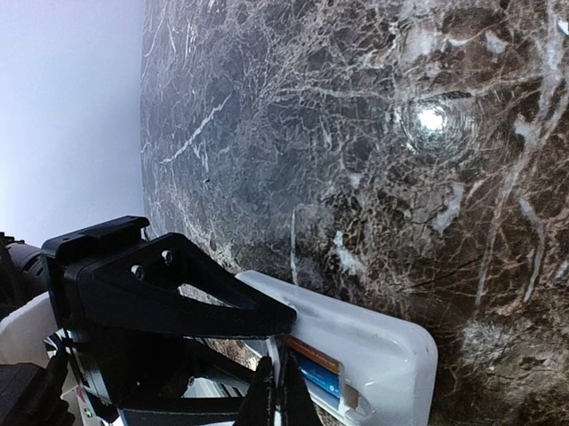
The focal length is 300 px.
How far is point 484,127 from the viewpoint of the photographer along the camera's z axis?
0.204 ft

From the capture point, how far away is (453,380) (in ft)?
0.243

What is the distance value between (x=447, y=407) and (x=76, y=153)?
0.771m

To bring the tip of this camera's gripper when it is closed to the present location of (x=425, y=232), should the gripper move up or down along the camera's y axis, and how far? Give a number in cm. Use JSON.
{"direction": "up", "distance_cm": 4.7}

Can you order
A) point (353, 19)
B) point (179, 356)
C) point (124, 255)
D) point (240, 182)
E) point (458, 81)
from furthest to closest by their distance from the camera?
1. point (240, 182)
2. point (179, 356)
3. point (124, 255)
4. point (353, 19)
5. point (458, 81)

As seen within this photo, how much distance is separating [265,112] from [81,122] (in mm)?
648

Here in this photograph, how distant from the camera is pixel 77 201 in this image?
2.052ft

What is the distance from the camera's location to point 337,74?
10.5 centimetres

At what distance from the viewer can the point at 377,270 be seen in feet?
0.331

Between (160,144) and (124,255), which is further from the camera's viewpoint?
(160,144)

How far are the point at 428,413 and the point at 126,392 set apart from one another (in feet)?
0.423

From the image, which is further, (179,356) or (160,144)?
(160,144)

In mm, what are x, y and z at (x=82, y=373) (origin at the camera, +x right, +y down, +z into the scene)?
(-93, 76, 111)

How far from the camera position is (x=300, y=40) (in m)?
0.120

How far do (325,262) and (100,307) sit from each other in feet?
0.299

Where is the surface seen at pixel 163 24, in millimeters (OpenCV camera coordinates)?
(-169, -282, 372)

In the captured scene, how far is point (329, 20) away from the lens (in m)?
0.102

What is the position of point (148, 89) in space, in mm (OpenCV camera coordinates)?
(-241, -235, 506)

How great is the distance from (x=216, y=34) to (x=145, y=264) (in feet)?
0.578

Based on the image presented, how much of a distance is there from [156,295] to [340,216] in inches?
2.92

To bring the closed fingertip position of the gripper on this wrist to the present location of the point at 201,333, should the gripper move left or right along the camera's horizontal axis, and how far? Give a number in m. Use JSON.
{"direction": "left", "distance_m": 0.027}

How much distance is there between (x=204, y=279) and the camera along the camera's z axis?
5.25 inches

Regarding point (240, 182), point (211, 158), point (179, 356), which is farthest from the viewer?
point (211, 158)

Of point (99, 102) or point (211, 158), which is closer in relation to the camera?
point (211, 158)

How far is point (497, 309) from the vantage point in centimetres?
6.3

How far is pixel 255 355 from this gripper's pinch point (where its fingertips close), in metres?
0.120

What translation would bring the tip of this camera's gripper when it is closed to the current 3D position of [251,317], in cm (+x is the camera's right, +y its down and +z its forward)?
(-0.9, -1.5, 1.2)
